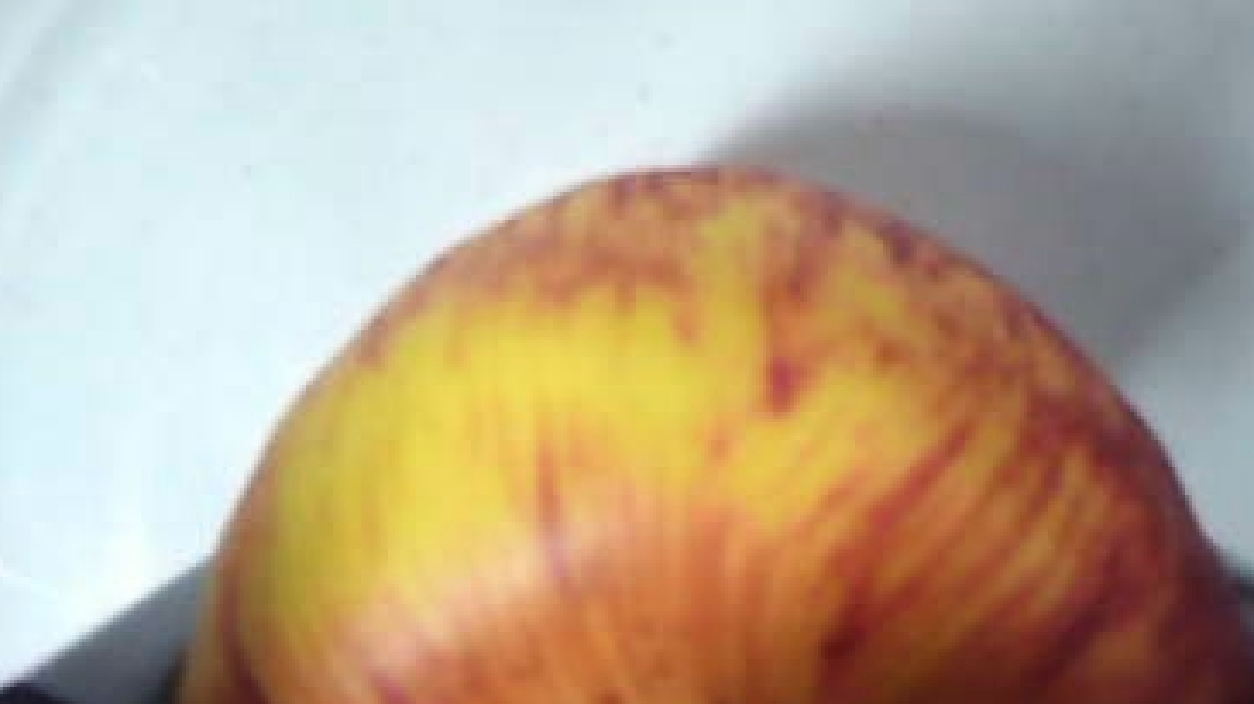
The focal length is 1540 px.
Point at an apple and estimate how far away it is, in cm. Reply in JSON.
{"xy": [709, 571], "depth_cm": 7.8}
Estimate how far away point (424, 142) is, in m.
0.154
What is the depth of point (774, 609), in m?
0.079
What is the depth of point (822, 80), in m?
0.151
